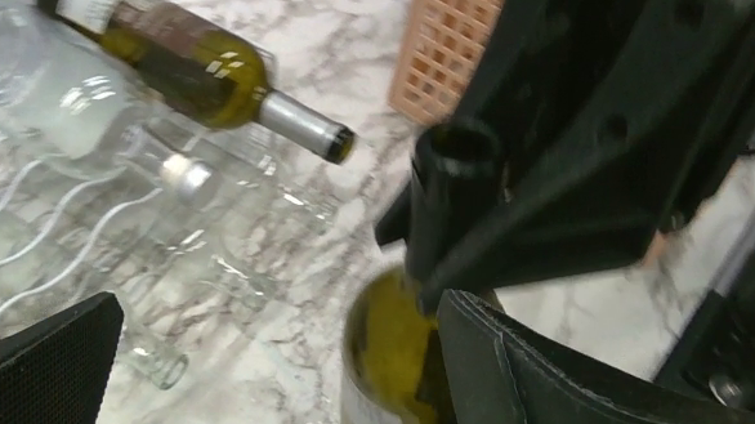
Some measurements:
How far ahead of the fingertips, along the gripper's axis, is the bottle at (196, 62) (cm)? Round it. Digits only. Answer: 28
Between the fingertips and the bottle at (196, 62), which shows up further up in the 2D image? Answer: the bottle at (196, 62)
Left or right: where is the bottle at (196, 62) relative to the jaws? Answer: left
